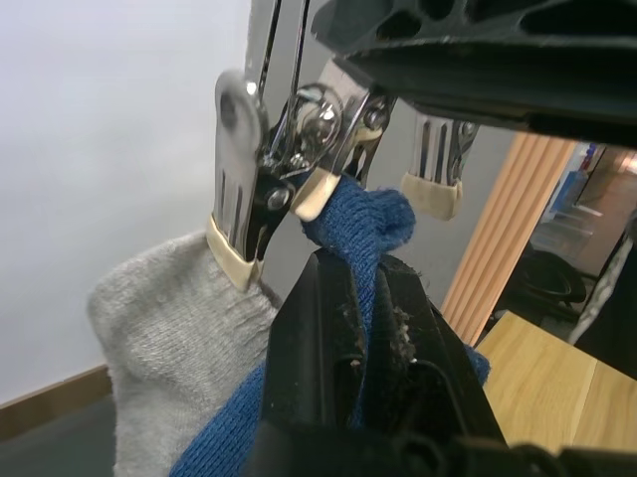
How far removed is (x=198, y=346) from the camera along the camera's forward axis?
10.3 cm

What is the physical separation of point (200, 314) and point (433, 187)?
100 mm

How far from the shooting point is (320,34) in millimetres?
83

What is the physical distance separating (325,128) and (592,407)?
37.5 centimetres

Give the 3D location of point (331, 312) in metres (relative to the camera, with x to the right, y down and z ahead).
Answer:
(0.002, 0.013, 0.068)

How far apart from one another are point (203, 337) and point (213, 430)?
0.092ft

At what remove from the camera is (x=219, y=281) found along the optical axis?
101 mm

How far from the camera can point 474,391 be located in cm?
6.2

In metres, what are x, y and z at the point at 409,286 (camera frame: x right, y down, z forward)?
(0.018, 0.010, 0.077)

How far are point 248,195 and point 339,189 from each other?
0.020 metres

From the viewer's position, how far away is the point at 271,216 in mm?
90

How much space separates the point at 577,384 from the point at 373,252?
0.372m

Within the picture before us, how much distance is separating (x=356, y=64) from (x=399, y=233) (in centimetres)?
3.8

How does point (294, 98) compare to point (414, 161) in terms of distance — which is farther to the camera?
point (414, 161)

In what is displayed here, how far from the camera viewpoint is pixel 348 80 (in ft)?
0.259

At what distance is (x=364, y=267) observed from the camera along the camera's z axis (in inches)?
3.03

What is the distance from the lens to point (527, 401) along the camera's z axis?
1.067 ft

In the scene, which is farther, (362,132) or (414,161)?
(414,161)

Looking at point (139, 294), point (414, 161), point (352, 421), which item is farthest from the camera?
point (414, 161)

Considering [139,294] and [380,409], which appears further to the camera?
[139,294]

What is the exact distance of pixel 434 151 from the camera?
13.6 centimetres

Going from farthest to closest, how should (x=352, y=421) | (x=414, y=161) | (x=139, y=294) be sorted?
1. (x=414, y=161)
2. (x=139, y=294)
3. (x=352, y=421)

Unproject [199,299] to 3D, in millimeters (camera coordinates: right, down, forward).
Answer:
(-32, 17, 105)
